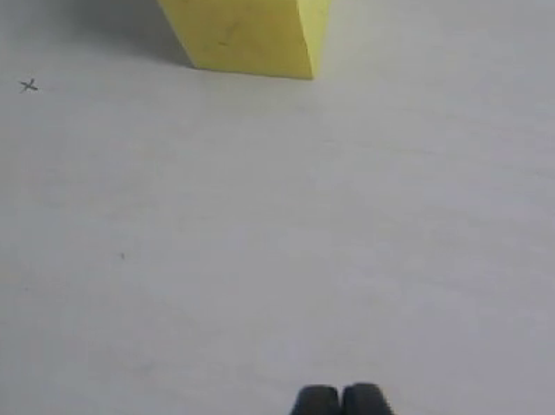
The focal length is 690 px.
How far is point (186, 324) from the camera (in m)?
0.30
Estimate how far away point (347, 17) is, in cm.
33.8
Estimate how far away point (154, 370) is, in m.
0.29
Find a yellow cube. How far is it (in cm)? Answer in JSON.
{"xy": [245, 0], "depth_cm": 27.8}
